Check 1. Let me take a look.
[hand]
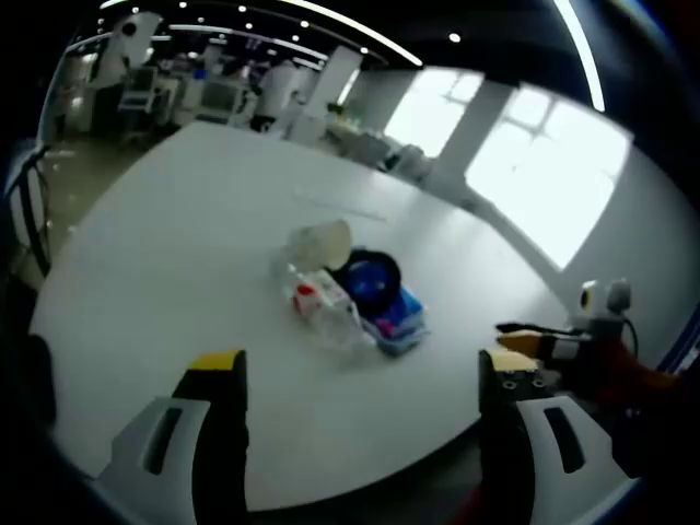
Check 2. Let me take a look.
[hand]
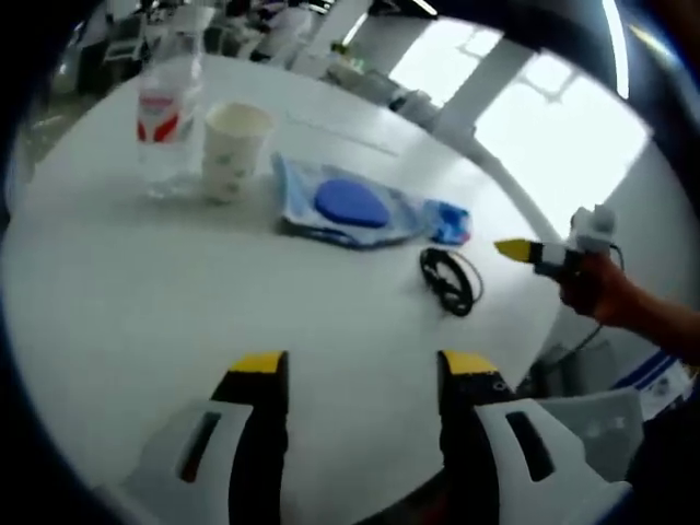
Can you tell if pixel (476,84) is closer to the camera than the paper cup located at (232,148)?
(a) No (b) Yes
a
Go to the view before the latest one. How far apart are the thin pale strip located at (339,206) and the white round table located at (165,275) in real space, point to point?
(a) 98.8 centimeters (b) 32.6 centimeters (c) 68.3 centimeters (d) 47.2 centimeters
d
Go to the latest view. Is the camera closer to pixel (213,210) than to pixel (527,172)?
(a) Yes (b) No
a
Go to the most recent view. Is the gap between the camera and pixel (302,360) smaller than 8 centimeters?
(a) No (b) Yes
a
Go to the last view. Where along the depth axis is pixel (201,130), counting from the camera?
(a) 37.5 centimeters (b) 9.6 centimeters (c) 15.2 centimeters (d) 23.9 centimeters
d
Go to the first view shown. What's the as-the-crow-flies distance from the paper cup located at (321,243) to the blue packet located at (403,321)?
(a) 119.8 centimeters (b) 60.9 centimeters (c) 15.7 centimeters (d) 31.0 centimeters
c
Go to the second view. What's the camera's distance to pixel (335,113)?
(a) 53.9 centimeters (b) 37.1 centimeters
a
